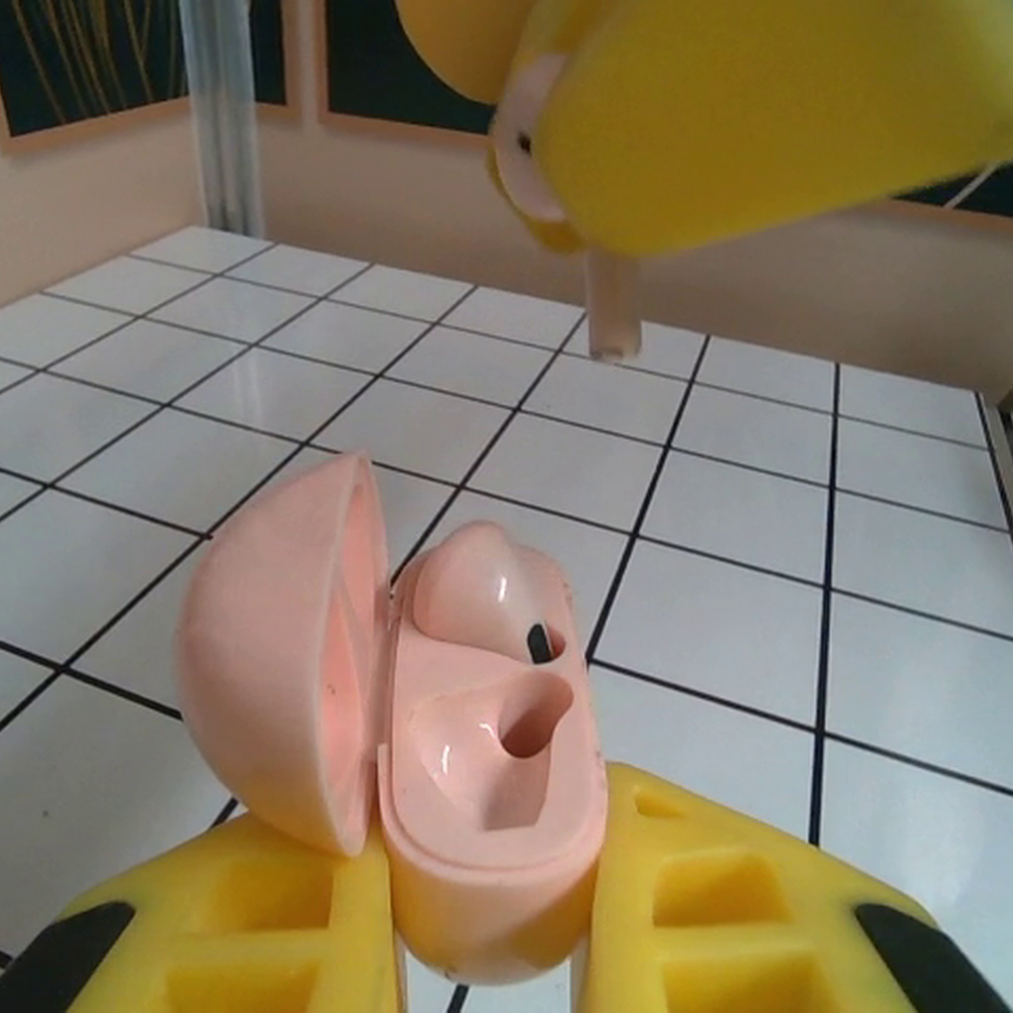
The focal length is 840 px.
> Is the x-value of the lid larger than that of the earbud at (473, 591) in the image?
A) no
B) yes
A
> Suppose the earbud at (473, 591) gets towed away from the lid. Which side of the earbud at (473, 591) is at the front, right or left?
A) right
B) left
A
